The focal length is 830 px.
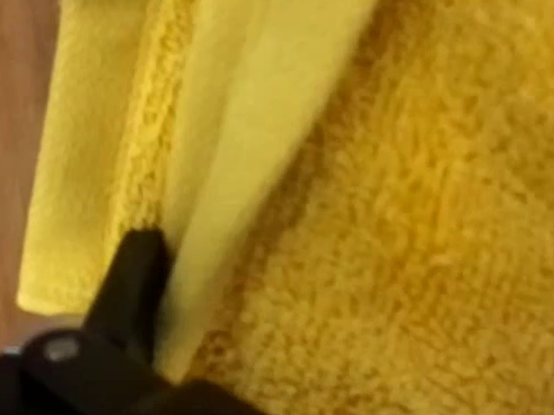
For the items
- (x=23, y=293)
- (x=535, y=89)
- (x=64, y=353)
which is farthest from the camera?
(x=23, y=293)

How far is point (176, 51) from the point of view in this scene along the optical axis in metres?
0.142

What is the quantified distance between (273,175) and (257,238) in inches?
0.56

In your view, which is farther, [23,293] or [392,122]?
[23,293]

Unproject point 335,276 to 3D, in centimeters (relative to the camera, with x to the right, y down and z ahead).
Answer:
(1.0, 1.2, 14.3)

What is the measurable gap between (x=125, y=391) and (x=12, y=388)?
0.018 meters

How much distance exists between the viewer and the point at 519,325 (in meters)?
0.137

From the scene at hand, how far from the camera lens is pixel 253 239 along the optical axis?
0.480 ft

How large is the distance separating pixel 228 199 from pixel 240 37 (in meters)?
0.027

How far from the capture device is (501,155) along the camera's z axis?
0.133m

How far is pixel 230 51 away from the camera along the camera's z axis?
0.136 metres

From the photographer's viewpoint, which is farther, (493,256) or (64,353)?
(493,256)

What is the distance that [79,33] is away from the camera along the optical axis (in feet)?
0.467

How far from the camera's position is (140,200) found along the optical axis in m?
0.150

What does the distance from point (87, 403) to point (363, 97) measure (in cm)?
6.8

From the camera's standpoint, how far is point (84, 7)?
0.141 m

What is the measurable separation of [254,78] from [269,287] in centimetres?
3.7

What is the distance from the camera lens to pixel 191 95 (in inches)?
5.51

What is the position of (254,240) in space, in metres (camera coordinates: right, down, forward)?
(-0.004, 0.006, 0.146)

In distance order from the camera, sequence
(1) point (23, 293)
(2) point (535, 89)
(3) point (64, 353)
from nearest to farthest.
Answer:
(3) point (64, 353) < (2) point (535, 89) < (1) point (23, 293)

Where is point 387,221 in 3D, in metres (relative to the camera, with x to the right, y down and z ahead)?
(0.018, 0.002, 0.139)

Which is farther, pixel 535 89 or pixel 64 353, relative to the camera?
pixel 535 89

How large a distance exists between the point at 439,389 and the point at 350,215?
1.29 inches
